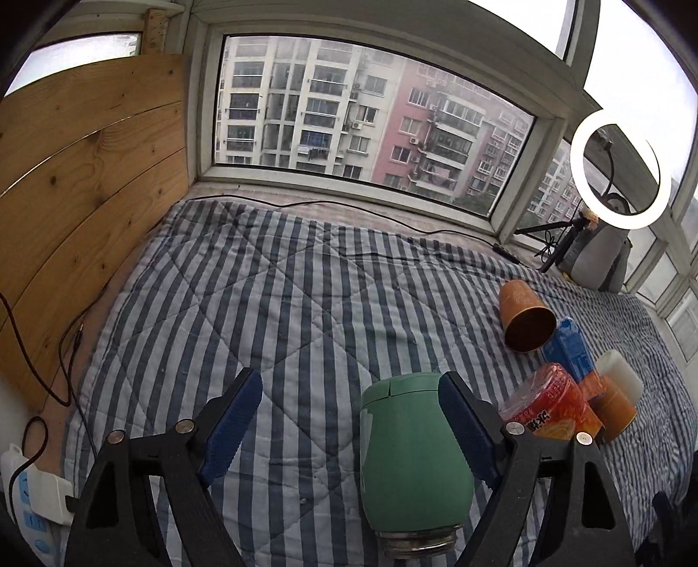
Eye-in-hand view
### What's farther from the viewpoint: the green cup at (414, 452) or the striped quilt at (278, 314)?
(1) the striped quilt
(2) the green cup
(1) the striped quilt

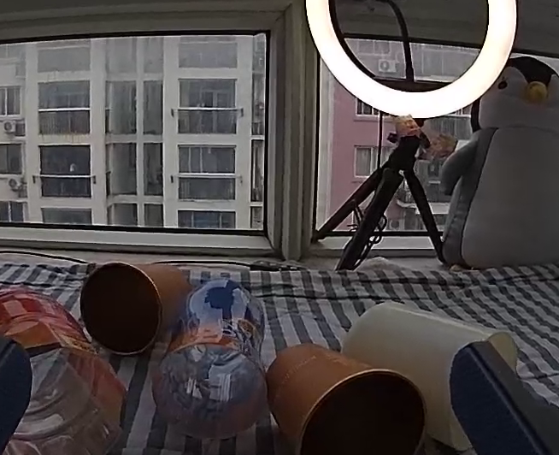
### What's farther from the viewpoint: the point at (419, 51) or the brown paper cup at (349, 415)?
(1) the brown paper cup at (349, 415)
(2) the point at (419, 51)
(2) the point at (419, 51)

